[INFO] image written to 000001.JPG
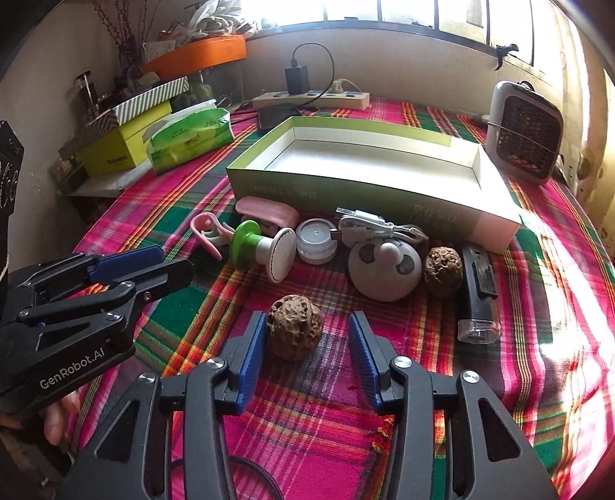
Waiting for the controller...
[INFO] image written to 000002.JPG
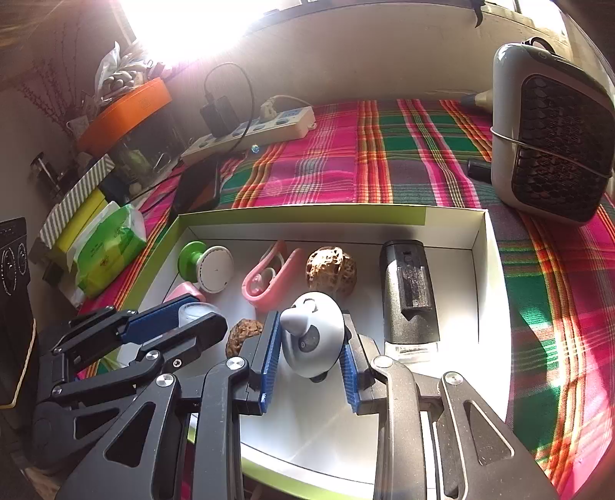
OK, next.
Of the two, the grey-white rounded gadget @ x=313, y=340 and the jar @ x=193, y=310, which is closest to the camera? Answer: The grey-white rounded gadget
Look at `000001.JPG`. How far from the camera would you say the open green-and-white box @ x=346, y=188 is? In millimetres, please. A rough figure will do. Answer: 160 millimetres
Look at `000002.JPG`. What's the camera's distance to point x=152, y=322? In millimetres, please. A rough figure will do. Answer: 122 millimetres
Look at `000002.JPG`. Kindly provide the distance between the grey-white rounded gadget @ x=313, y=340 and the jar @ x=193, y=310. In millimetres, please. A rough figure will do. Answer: 81 millimetres
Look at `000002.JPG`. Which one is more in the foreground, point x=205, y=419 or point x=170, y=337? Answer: Point x=205, y=419
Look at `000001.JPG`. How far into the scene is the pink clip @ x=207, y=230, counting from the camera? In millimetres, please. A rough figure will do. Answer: 179 millimetres
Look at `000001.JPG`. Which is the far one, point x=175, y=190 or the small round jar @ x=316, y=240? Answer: Point x=175, y=190
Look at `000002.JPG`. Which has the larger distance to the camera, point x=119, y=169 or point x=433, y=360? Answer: Point x=119, y=169
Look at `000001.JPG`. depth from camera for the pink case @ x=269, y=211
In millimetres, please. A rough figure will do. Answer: 164 millimetres
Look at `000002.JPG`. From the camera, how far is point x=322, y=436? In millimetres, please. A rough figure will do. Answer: 94 millimetres
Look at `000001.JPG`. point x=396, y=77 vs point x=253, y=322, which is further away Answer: Point x=396, y=77
